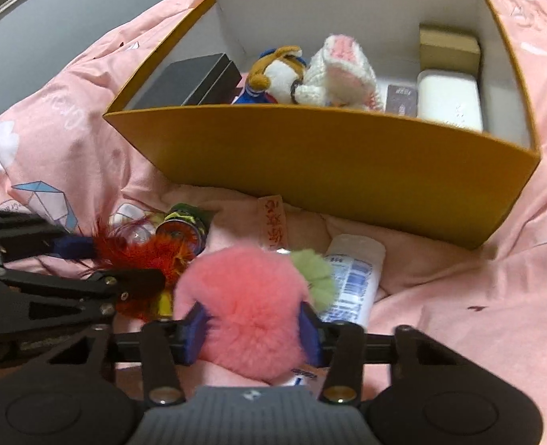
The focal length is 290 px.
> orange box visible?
yes
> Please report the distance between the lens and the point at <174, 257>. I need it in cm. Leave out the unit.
20.9
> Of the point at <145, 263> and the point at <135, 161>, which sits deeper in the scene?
point at <135, 161>
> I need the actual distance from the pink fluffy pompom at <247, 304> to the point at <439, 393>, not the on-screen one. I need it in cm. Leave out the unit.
9.5
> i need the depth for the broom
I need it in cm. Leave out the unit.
no broom in this image
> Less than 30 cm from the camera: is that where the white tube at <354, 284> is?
yes
